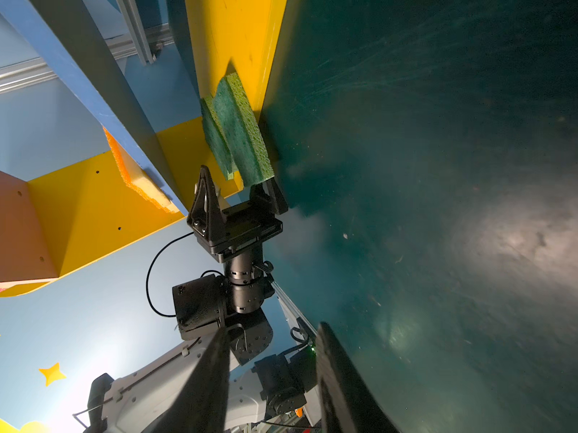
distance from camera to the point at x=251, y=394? 44.2 centimeters
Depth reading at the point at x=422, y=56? 10.2 centimeters
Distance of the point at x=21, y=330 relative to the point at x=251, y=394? 61.7 centimeters
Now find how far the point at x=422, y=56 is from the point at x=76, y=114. 76.5 centimeters
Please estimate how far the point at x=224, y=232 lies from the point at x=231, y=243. 1.6 centimeters
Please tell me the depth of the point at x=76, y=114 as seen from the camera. 55.1 centimeters
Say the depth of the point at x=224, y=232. 26.1 centimeters
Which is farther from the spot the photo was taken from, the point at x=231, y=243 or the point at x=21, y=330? the point at x=21, y=330
